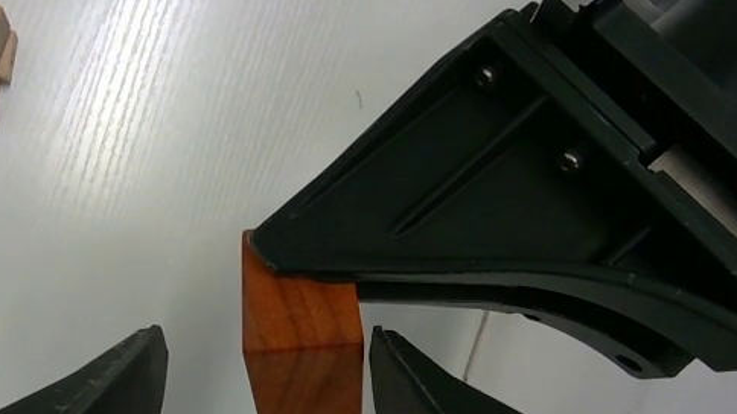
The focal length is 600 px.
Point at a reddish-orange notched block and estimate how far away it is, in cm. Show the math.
Location: (302, 324)
Endpoints: (242, 331), (363, 331)
Size in the image = 363 - 242 = 121 px
Physical size: about 3.0 cm
Distance from the camera = focal length * physical size / size in the image = 600 * 3.0 / 121 = 14.9 cm
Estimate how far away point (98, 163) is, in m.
0.335
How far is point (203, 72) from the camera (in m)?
0.349
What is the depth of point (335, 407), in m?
0.165
